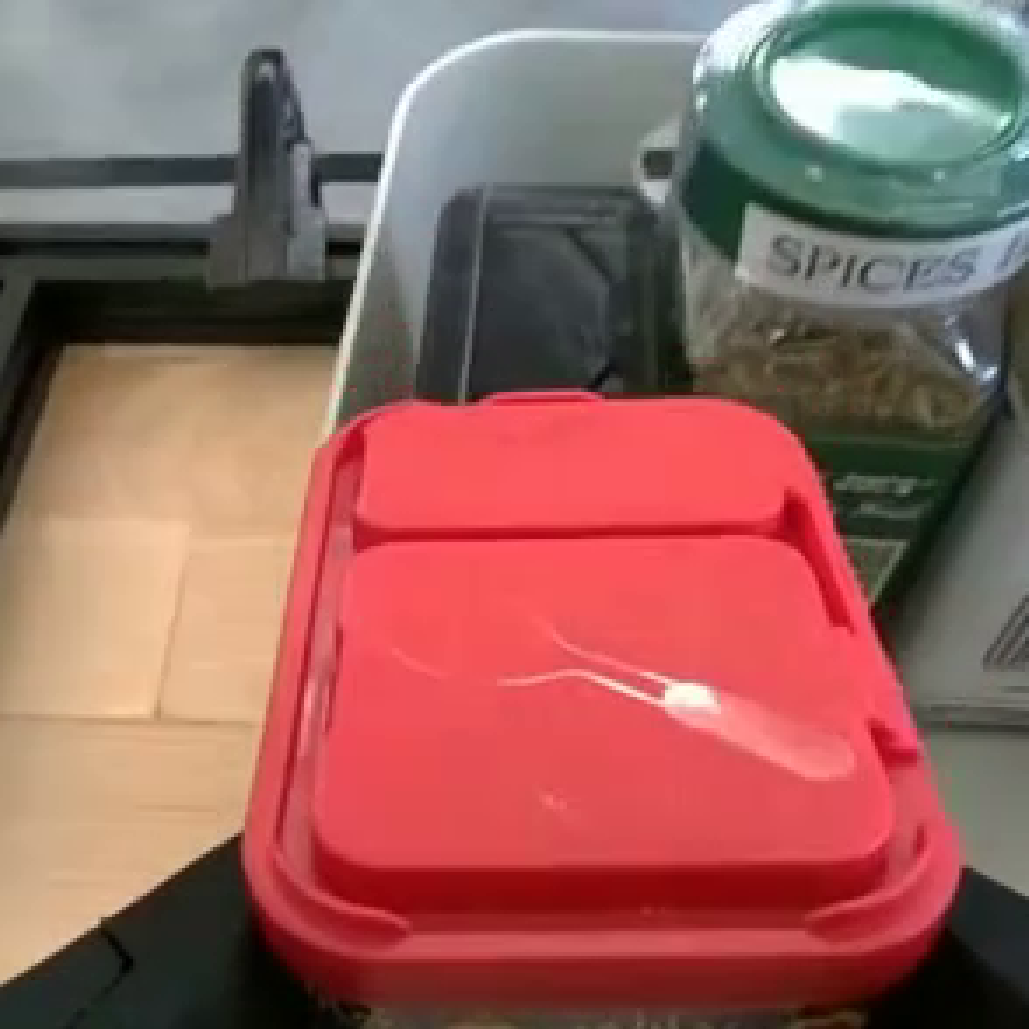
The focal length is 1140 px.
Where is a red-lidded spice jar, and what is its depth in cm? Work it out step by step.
Location: (589, 750)
Edges: (246, 826), (950, 826)
Apparent size = 950 - 246 = 704 px
Real size ~ 4.6 cm
Distance = focal length * real size / apparent size = 1140 * 4.6 / 704 = 7.4 cm
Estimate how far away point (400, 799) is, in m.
0.073
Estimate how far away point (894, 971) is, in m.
0.072
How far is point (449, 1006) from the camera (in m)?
0.074
